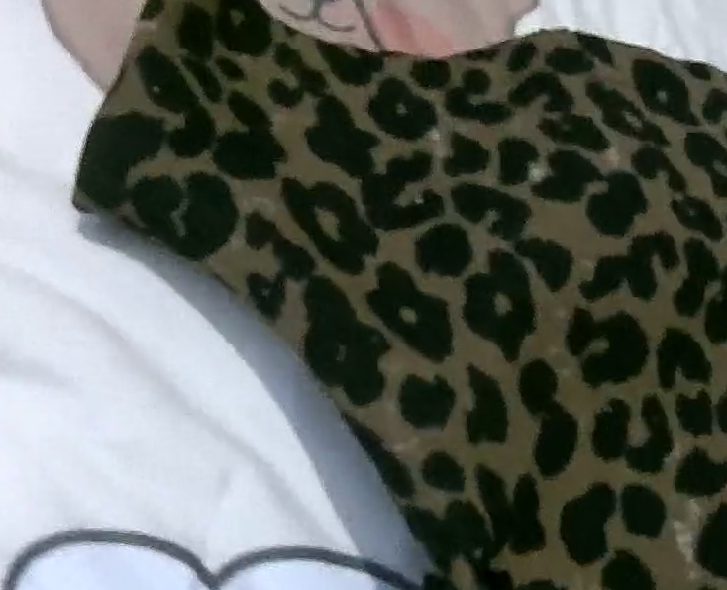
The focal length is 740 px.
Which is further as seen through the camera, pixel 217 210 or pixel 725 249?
pixel 725 249

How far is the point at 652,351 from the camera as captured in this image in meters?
0.200

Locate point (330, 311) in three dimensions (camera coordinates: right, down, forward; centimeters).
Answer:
(-0.8, 0.4, 17.5)

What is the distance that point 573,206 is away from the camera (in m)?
0.209

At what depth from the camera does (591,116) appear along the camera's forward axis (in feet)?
0.751

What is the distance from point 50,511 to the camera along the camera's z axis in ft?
0.524

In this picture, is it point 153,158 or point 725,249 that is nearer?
point 153,158

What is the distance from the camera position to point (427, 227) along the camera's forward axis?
19.6cm

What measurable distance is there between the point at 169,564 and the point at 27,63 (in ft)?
0.498

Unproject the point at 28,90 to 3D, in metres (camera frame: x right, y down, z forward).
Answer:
(-0.101, -0.064, 0.195)

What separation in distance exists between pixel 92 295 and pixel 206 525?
0.066 metres

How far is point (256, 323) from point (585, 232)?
9.8 cm

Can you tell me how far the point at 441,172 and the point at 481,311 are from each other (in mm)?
44

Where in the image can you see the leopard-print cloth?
[567,315]

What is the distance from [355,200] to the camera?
194 millimetres

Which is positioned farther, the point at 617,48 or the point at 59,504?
the point at 617,48

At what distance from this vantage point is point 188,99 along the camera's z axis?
0.189m

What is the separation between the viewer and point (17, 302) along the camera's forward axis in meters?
0.175
